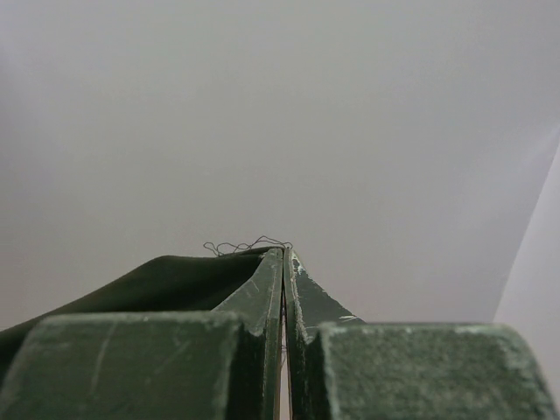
range the surface at [437, 199] to the surface at [509, 269]: 20 cm
the surface at [81, 70] range from camera: 73 cm
3D distance between the surface at [426, 321] and the surface at [340, 279]: 20 cm
camera range to the surface at [129, 195]: 76 cm
the surface at [509, 269] depth (from camera): 67 cm
the surface at [409, 15] distance to camera: 62 cm
camera range to the surface at [426, 321]: 71 cm
distance from camera to the surface at [340, 279]: 72 cm
